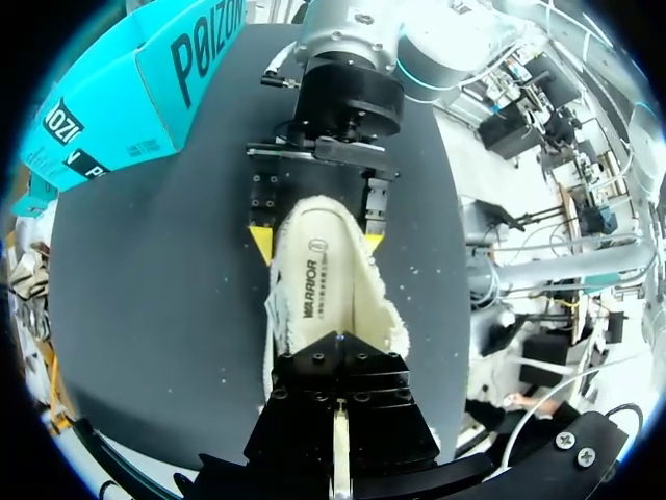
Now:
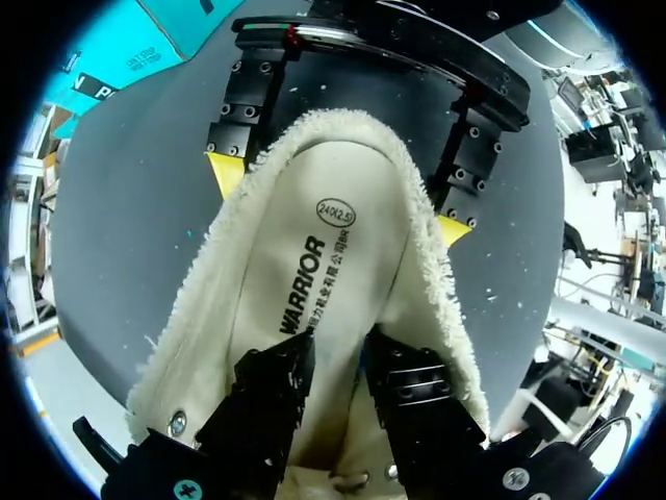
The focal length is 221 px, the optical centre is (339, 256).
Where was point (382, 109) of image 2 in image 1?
[326, 182]
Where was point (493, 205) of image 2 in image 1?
[399, 218]
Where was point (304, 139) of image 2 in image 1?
[298, 212]
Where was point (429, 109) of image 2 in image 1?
[349, 173]
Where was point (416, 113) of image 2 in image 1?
[343, 178]
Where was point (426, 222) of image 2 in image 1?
[360, 238]
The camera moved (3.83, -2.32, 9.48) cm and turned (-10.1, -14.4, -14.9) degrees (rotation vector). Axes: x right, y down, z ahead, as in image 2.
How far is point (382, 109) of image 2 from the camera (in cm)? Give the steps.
Same point in image 1: (326, 182)
Lens distortion: too large to triangulate
Depth ≈ 11.5 cm
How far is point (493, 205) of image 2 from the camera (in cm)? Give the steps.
Same point in image 1: (399, 218)
Lens distortion: too large to triangulate
Depth ≈ 12.6 cm
